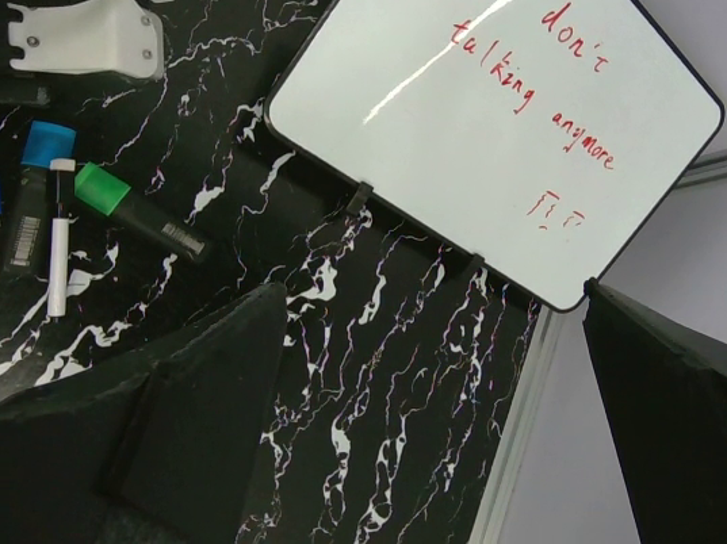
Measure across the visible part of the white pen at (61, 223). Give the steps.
True size ≈ 10.7 cm
Edges: (59, 316), (63, 159)
Size in the image = √((63 - 59)² + (316 - 159)²) = 157 px
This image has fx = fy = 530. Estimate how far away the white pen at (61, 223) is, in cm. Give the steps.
Depth = focal length · true size / size in the image = 530 · 10.7 / 157 = 36.1 cm
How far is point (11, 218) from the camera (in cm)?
35.1
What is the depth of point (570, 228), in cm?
58.1
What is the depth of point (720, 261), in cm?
58.8
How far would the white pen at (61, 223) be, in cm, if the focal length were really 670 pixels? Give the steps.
Depth = focal length · true size / size in the image = 670 · 10.7 / 157 = 45.7 cm
